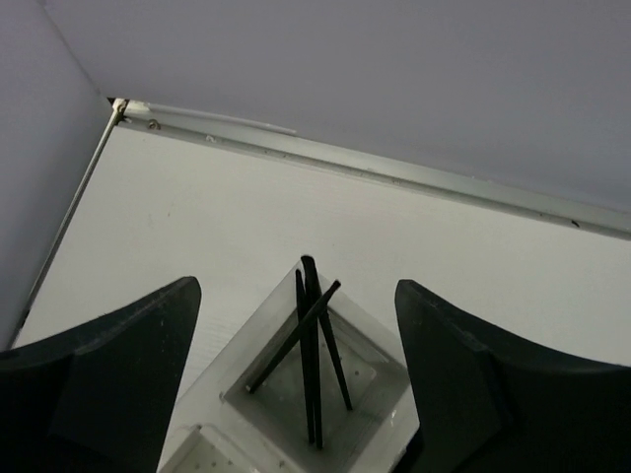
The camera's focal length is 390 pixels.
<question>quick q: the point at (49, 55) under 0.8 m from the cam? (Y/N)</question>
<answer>Y</answer>
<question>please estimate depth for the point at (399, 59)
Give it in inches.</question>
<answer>11.3 in</answer>
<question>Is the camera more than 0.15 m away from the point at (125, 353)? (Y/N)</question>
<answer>N</answer>
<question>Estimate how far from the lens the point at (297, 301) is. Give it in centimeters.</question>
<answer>21.1 cm</answer>
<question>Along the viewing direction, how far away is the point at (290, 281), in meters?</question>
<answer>0.220 m</answer>
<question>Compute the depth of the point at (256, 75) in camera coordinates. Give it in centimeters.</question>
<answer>34.2 cm</answer>
